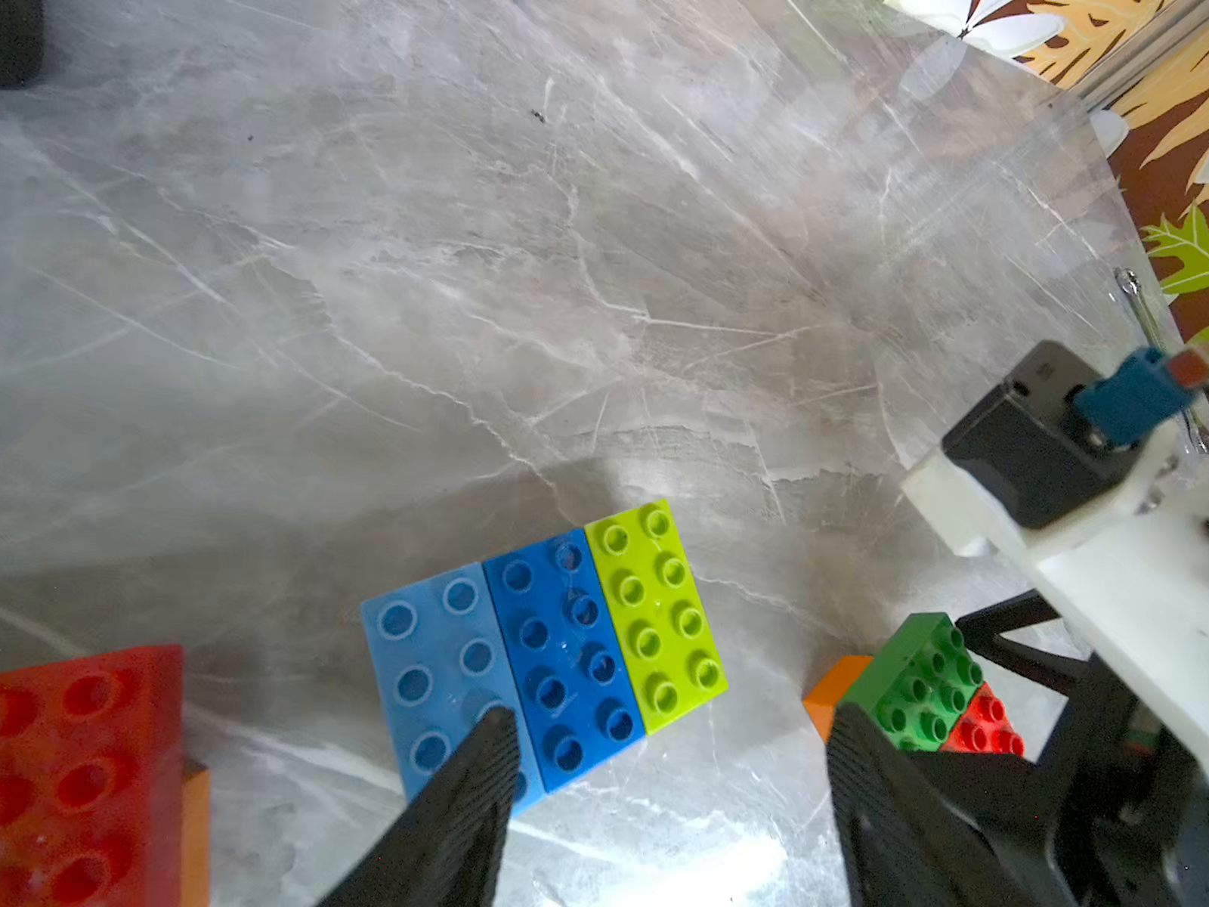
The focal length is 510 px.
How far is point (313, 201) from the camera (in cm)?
19.3
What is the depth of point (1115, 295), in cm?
48.5
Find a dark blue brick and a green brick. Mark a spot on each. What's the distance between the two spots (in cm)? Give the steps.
Dark blue brick: pixel (582, 716), depth ≈ 14.8 cm
Green brick: pixel (669, 647), depth ≈ 16.5 cm
Gap across the image ≈ 2.8 cm
Depth gap = 16.5 - 14.8 = 1.7 cm
Total distance = sqrt(gap across the image^2 + depth gap^2) = sqrt(2.8^2 + 1.7^2) = 3.3 cm
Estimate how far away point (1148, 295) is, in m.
0.519
